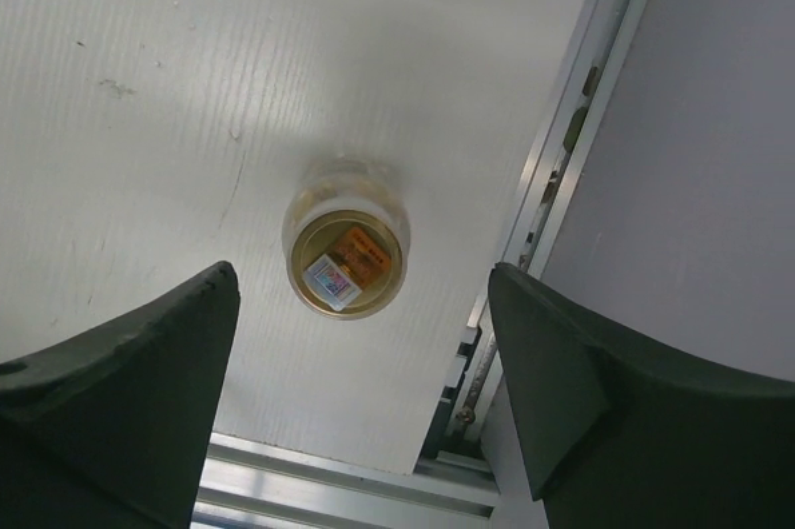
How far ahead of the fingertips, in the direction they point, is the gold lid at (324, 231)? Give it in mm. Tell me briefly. 19 millimetres more.
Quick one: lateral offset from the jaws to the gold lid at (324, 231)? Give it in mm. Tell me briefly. About 13 millimetres left, I think.
